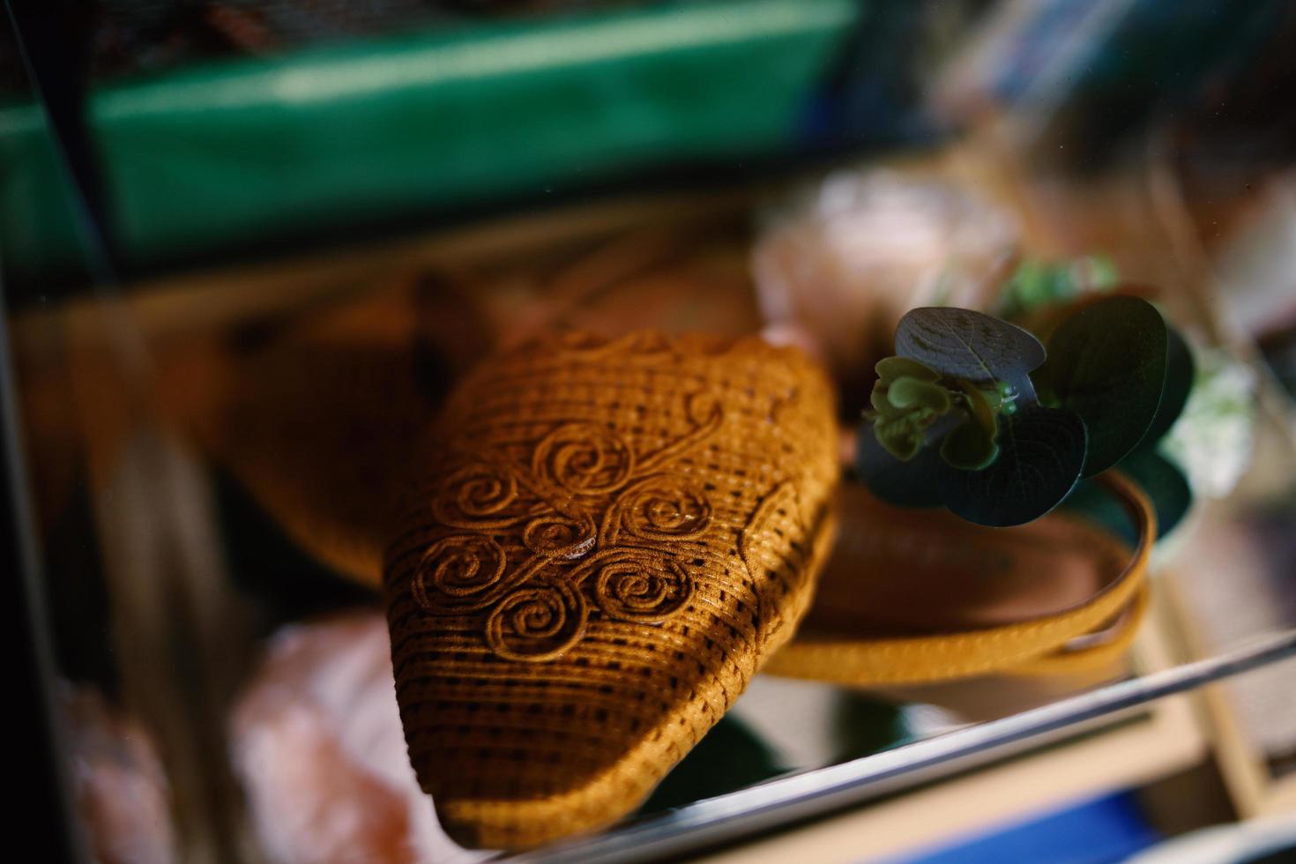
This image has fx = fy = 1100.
the artificial eucalyptus leaf seen at [1107, 373] range from camera ... 251 mm
the spot at [352, 397] or the spot at [921, 458] nearer camera ... the spot at [921, 458]
viewer distance to the spot at [1129, 632] ... 282 mm
the spot at [688, 525] depth ... 237 mm
